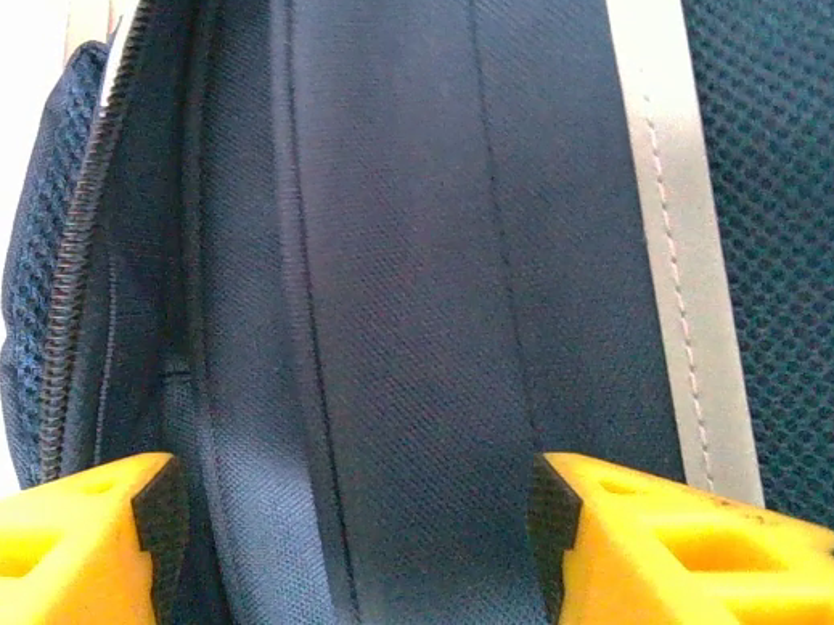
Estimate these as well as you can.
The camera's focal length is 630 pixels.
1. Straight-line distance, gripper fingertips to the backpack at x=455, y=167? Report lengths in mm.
Approx. 51 mm
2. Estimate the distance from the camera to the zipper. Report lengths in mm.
Approx. 99 mm
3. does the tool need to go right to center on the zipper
Nope
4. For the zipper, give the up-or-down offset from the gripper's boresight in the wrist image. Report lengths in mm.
Up 46 mm
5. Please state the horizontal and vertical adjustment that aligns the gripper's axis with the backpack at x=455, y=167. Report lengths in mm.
Right 16 mm; up 40 mm
